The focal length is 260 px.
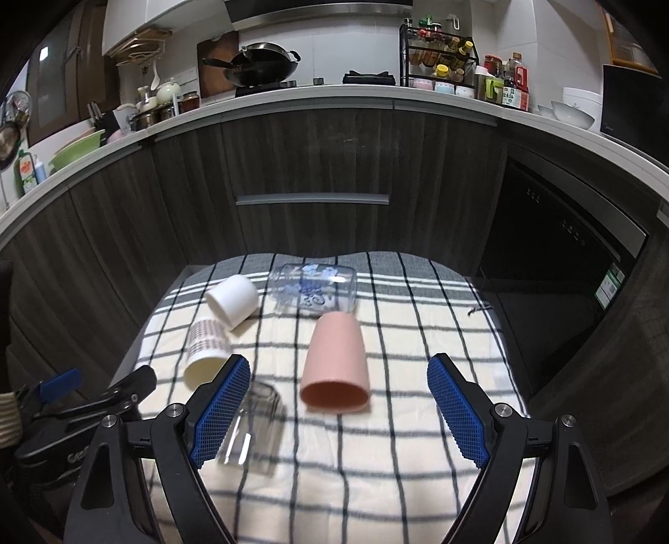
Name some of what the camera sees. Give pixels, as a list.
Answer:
- glass (251, 423)

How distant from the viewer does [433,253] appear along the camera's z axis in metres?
0.994

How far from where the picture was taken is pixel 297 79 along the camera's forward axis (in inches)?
40.19

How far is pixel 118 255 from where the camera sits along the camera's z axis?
716mm

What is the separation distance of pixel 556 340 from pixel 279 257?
68.0 centimetres

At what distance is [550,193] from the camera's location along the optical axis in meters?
0.459

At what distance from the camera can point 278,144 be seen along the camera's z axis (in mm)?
772

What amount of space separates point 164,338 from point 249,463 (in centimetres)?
25.4

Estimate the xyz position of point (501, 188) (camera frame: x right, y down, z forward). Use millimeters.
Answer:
(576, -351, 726)

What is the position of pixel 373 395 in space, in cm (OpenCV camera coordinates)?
(4.3, 12.9, 28.9)

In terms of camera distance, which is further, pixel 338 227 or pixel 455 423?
pixel 338 227

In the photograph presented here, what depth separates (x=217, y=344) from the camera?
0.276m

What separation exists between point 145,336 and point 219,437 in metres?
0.402

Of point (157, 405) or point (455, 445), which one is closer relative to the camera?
point (455, 445)

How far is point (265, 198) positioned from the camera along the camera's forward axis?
91.9 cm

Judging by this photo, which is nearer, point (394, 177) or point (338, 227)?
point (394, 177)

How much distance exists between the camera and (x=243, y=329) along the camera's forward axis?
0.371m

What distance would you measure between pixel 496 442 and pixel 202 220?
1196 millimetres
